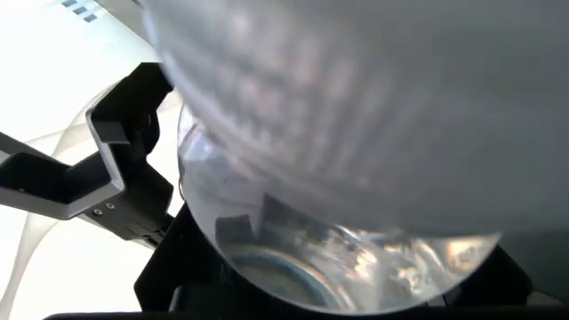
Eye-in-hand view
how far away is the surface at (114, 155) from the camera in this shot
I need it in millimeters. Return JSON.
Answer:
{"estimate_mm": 230}
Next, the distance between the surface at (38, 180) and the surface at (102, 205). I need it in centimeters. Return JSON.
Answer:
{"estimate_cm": 7.1}
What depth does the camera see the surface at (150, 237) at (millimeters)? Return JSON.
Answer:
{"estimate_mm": 323}
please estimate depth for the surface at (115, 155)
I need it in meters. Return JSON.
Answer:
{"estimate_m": 0.230}
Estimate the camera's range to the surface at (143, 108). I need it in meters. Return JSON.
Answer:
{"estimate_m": 0.227}
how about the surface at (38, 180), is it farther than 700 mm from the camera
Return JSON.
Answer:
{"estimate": false}
